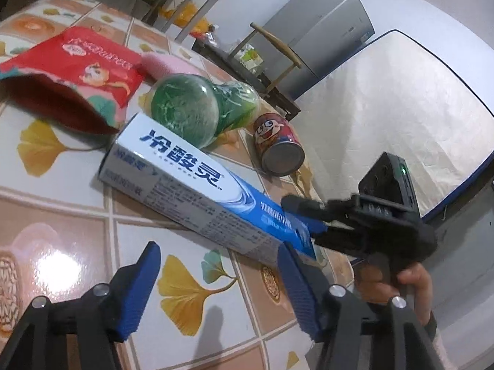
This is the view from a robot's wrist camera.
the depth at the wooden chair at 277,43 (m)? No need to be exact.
1.20 m
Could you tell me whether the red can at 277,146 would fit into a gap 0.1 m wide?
yes
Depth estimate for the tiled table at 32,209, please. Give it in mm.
95 mm
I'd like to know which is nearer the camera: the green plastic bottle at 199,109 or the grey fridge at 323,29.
the green plastic bottle
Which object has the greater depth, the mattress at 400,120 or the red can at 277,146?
the mattress
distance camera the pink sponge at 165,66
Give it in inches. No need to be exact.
10 in
